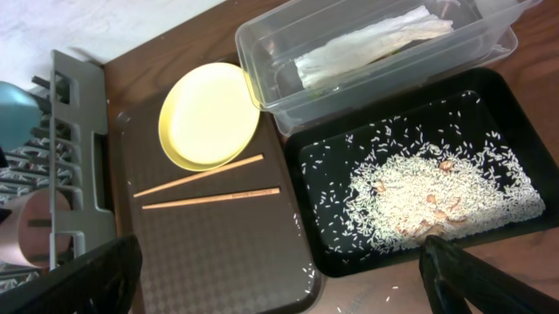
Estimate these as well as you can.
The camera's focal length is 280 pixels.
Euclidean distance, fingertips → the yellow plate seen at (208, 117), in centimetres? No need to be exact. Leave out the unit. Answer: 41
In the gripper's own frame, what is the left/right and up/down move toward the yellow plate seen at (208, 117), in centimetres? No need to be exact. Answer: left 12, down 7
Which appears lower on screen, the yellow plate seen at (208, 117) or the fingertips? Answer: the fingertips
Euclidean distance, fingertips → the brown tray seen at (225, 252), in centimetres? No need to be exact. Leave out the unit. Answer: 34
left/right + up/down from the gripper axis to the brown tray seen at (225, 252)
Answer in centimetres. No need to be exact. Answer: left 8, down 23
